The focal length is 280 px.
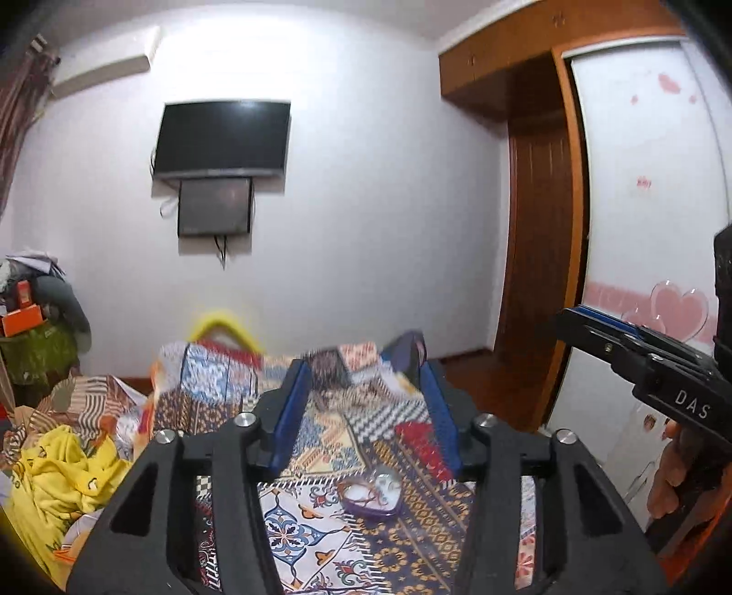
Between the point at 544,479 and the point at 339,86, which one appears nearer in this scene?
the point at 544,479

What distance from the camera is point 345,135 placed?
1.47 m

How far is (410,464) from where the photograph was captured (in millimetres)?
426

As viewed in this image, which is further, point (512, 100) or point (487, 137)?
point (487, 137)

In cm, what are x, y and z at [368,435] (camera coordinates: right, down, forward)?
(0.3, 27.8, 51.0)

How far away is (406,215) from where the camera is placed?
1.73 meters

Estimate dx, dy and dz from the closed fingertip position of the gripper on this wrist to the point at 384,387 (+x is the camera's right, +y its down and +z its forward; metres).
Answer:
(0.054, 0.255, 0.715)

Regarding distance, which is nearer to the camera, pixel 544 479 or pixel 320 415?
pixel 544 479

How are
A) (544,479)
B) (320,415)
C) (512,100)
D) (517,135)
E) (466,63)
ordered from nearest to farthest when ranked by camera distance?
(544,479), (320,415), (466,63), (512,100), (517,135)

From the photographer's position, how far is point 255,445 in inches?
2.90

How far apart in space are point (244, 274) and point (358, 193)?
2.601 ft

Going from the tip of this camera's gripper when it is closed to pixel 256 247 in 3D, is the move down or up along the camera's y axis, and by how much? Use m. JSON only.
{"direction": "up", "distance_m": 0.288}

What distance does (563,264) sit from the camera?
1.56 metres

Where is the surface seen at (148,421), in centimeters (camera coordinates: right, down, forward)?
(-55.5, 32.1, 50.0)

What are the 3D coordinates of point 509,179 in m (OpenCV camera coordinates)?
(1.158, -0.938, 1.942)

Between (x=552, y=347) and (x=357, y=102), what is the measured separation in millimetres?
2077

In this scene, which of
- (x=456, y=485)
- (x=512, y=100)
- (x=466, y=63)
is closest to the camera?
(x=456, y=485)

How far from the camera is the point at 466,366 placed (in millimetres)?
2134

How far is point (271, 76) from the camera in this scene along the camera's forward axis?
3.940ft

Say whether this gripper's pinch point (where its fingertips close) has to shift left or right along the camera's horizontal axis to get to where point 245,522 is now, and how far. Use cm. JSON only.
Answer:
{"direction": "left", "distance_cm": 2.9}

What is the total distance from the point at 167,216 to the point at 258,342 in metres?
0.89

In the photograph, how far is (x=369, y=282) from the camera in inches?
68.11

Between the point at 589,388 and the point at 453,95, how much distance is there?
2005mm

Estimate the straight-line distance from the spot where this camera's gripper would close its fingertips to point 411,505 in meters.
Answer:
0.35

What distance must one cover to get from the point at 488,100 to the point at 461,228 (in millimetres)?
1021

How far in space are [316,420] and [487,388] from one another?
1.67 m

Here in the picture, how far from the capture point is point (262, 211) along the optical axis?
1389 mm
